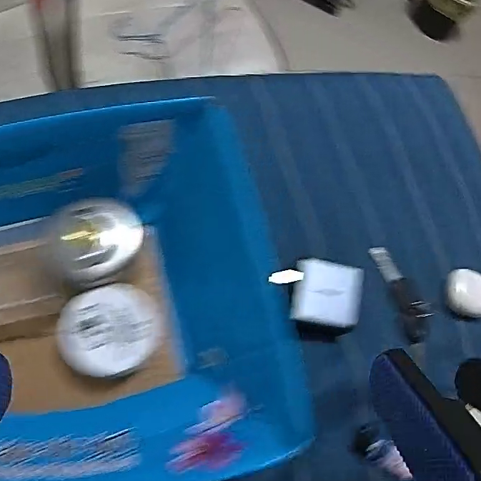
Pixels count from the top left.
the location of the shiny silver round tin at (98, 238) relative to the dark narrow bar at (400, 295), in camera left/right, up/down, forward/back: 27.5 cm to the left, 5.9 cm up and 6.0 cm back
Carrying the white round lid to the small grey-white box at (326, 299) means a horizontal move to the right in the frame.
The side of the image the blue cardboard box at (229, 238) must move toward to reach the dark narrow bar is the right.
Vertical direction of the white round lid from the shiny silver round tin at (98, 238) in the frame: down
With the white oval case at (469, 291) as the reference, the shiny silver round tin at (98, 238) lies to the left in the picture.
